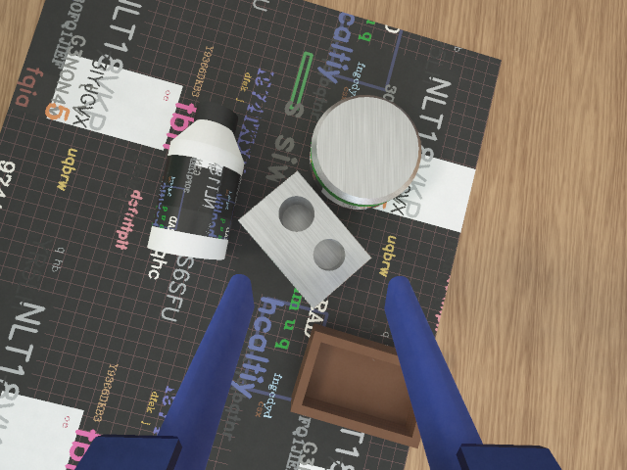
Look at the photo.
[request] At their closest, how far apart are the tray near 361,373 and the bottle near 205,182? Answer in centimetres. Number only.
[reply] 8.8
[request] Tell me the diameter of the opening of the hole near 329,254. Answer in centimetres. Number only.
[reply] 2.2
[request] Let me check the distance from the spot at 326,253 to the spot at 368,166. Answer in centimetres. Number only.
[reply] 7.1
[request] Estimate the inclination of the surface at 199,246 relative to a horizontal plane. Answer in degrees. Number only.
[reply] 35
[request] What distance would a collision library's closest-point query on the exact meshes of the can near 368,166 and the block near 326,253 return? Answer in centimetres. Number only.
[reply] 1.2
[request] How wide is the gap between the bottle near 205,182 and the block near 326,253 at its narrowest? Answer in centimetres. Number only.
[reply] 1.0
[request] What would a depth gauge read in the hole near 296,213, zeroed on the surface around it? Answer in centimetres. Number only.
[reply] 3.8
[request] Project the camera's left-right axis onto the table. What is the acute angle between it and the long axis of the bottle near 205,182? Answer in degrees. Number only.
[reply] 79
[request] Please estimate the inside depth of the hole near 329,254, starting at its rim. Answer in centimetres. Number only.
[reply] 1.8
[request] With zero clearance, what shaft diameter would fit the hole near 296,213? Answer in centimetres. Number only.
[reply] 2.4
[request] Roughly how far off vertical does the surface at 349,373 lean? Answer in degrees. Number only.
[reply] 90
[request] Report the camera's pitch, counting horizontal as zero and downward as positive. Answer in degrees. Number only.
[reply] 86
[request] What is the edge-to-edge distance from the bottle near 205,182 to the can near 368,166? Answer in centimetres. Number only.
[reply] 5.2
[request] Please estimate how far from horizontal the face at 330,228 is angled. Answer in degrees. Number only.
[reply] 0
